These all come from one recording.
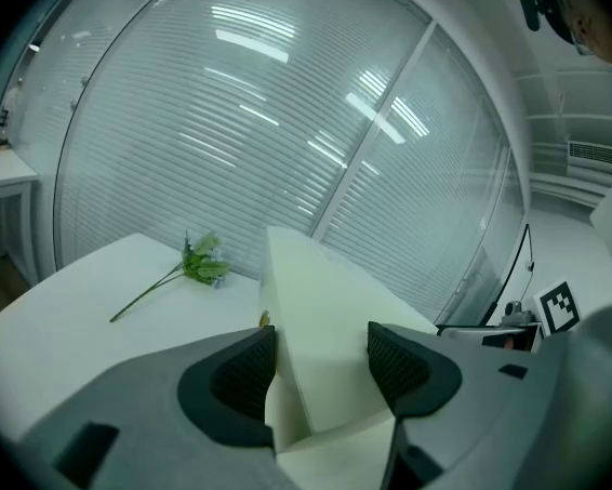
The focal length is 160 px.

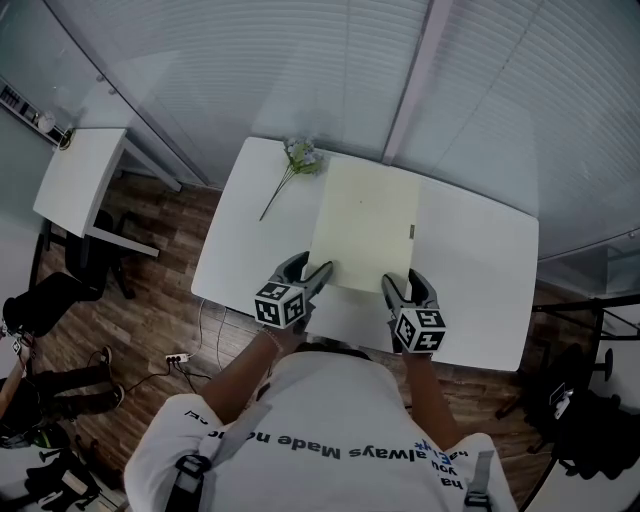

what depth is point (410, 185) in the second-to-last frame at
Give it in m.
0.552
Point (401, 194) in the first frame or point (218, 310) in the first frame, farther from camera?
point (401, 194) in the first frame
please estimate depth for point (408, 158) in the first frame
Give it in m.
0.514
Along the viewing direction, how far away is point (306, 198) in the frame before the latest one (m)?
0.488
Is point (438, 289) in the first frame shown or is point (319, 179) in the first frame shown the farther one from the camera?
point (438, 289) in the first frame shown
